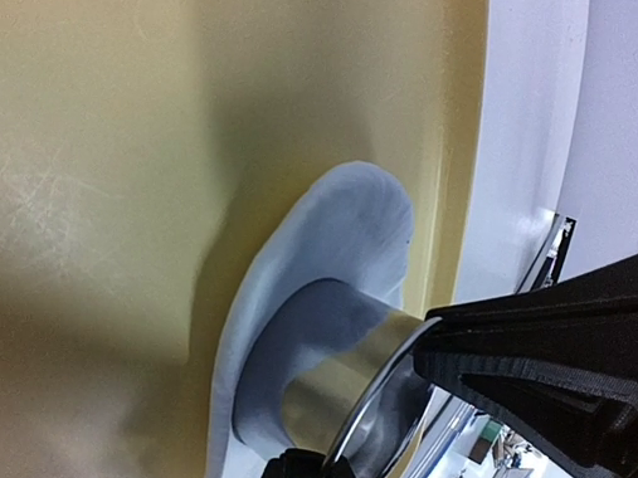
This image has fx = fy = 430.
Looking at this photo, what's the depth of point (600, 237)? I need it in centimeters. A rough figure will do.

56 cm

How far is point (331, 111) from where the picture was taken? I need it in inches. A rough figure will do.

4 in

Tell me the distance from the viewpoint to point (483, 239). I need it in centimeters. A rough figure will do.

24 cm

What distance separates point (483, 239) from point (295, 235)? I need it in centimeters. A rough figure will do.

19 cm

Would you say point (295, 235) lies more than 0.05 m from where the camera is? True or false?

true

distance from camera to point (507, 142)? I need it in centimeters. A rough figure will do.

23 cm

